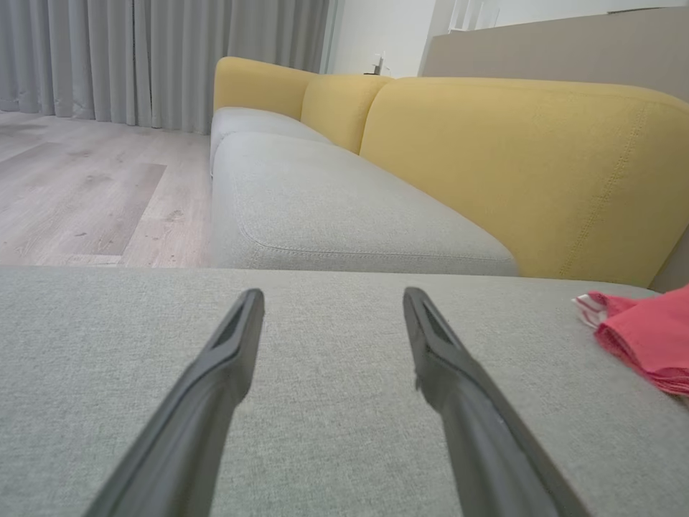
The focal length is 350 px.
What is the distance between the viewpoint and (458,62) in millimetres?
1482

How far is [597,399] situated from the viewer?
246 mm

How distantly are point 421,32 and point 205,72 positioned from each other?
2114 millimetres

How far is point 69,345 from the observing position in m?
0.205

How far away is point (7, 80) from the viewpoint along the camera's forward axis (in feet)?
8.423

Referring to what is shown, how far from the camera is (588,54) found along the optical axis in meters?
0.962

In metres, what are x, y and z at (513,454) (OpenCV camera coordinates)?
(0.028, 0.033, 0.057)

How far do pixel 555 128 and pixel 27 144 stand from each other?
2.522 meters

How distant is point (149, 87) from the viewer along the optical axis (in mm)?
2941

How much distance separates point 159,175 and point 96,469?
196.4 cm

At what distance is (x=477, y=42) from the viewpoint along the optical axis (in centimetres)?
138.3

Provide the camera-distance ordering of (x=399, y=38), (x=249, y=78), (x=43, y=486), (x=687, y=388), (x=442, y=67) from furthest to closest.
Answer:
(x=249, y=78) > (x=399, y=38) > (x=442, y=67) > (x=687, y=388) > (x=43, y=486)

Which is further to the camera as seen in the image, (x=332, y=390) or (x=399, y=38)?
(x=399, y=38)

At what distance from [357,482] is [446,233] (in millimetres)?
548

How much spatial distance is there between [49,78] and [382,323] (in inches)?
144.84

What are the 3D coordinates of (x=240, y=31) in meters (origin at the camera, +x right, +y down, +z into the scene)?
(-0.886, -1.942, 3.005)

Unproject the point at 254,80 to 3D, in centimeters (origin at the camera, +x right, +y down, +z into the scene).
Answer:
(-62.4, -123.4, 244.2)

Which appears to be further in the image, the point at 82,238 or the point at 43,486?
the point at 82,238

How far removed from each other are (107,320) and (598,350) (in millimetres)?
401

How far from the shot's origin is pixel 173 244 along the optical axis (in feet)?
3.763

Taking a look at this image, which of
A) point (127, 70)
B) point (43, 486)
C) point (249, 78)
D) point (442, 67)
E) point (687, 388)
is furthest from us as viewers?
point (127, 70)

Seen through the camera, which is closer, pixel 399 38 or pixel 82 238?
pixel 82 238

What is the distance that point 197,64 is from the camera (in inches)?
117.77
